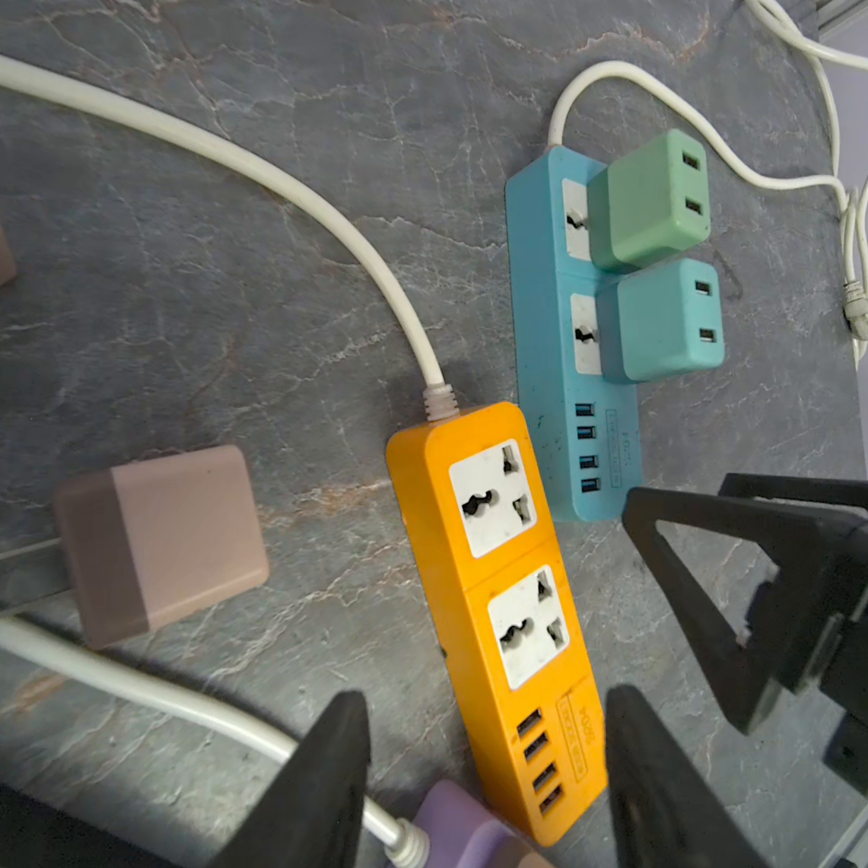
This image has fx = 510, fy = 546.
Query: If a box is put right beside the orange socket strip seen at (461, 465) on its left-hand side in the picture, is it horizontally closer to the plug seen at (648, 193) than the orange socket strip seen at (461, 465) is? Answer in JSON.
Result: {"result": "no"}
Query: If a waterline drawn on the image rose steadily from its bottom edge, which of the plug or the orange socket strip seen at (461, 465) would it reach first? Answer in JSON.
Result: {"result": "the orange socket strip"}
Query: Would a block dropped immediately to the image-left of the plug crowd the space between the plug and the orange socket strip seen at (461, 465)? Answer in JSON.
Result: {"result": "yes"}
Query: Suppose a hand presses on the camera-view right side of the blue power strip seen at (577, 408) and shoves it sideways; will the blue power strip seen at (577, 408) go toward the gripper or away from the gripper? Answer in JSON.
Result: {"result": "toward the gripper"}
